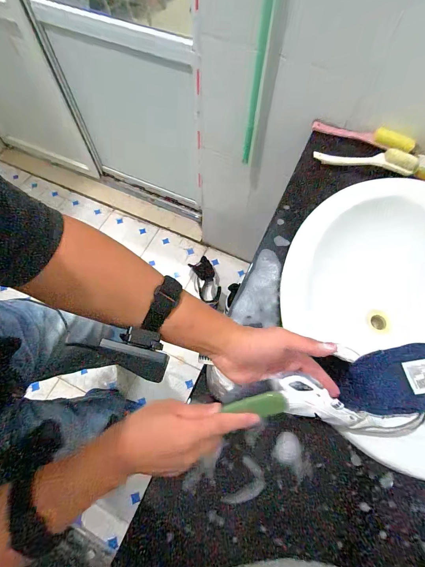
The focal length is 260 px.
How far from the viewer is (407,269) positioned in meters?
0.592

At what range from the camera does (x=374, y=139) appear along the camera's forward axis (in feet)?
2.021

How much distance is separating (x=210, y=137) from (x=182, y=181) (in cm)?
29.8

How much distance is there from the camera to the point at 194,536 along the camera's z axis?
33.6 cm

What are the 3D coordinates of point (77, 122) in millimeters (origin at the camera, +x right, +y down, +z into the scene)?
(-679, -807, 1293)

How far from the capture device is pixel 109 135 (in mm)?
1328

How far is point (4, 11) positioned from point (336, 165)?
1286mm

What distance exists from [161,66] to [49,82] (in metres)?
0.602

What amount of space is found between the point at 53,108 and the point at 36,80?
0.378ft

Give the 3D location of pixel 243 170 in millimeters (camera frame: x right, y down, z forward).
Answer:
(141, -523, 1213)

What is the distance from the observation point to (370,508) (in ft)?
1.166

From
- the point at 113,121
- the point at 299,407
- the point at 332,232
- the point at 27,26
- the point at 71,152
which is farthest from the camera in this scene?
the point at 71,152

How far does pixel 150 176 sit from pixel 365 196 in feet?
3.839

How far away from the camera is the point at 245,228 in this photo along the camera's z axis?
1.354 meters

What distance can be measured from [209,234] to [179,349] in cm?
63.6

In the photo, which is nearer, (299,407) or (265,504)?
(299,407)

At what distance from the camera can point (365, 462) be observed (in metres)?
0.373

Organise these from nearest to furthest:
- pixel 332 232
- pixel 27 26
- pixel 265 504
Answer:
pixel 265 504, pixel 332 232, pixel 27 26

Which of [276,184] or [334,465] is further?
[276,184]

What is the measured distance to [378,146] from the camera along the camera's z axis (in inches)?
23.98

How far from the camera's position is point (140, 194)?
4.880ft

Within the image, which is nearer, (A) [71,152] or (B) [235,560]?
(B) [235,560]

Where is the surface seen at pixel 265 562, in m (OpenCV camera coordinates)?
(0.066, 0.350, 0.323)
